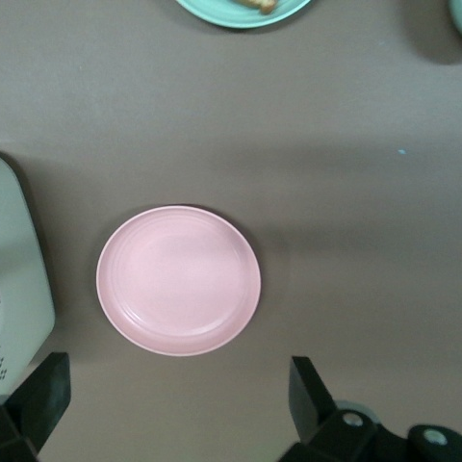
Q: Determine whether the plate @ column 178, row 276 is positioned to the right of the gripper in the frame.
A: No
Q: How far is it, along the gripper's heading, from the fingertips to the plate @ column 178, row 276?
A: 30.7 cm
